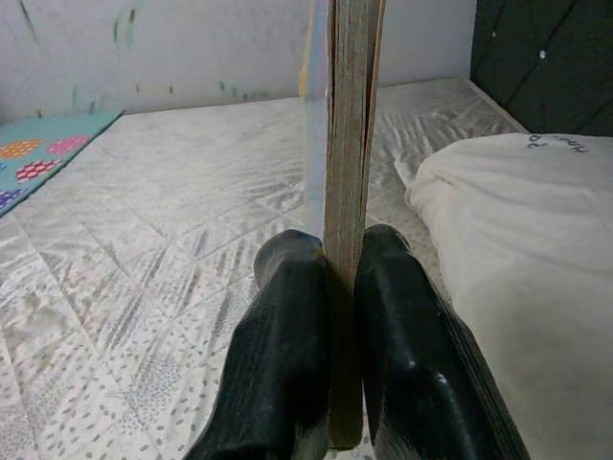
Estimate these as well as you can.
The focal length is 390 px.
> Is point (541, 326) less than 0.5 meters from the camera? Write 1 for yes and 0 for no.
1
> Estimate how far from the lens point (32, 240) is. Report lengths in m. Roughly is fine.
0.82 meters
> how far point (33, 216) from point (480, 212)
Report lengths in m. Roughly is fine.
0.95 meters
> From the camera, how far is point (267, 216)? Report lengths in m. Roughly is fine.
0.78 meters
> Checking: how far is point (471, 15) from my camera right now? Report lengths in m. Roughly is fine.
1.20 meters
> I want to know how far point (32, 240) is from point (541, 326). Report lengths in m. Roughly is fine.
0.92 meters
